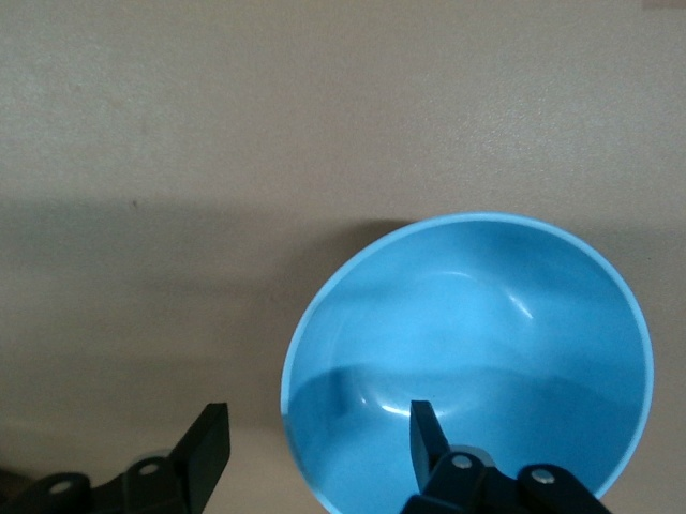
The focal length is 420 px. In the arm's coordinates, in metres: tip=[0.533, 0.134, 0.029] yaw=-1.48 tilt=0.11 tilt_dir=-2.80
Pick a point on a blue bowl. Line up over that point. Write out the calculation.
Blue bowl: pixel (467, 365)
Spot straight below the gripper: (320, 407)
Error right in the picture ≈ 0.069 m
Error up in the picture ≈ 0.005 m
Picture right, in the arm's axes = (cos(yaw), sin(yaw)) = (cos(-1.48), sin(-1.48)) = (0.091, -0.996)
Picture up, in the arm's axes = (-sin(yaw), cos(yaw)) = (0.996, 0.091)
Move = error right × picture right + error up × picture up = 0.069 × (0.091, -0.996) + 0.005 × (0.996, 0.091) = (0.011, -0.068) m
Goal = tip + move = (0.533, 0.134) + (0.011, -0.068) = (0.544, 0.066) m
Length of the move = √(0.011² + (-0.068)²) = 0.069 m
Already lined up (within 0.02 m)? 0.069 ≥ 0.02, so no
